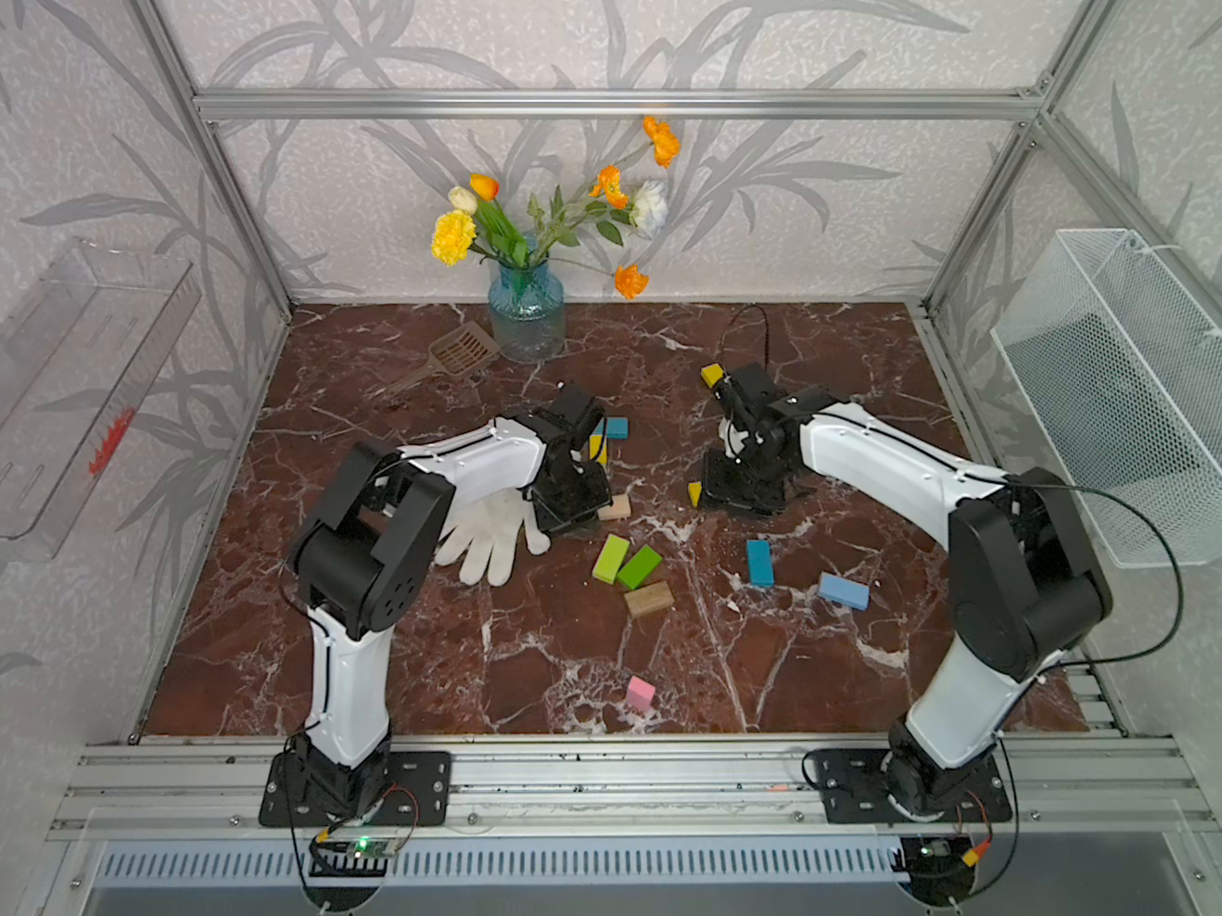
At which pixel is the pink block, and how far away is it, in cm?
(640, 693), 76.8 cm
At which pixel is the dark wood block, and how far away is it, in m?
(655, 597), 0.882 m
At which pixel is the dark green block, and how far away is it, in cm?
(638, 570), 90.7 cm
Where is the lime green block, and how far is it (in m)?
(614, 550), 0.925 m
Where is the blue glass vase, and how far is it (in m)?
(529, 330), 1.065 m
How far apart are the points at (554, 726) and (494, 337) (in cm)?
59.6
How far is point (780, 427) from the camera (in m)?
0.677
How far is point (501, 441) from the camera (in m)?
0.662
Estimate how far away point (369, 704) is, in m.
0.620
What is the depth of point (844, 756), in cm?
76.9
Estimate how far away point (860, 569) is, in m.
0.920
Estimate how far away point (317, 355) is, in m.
1.165
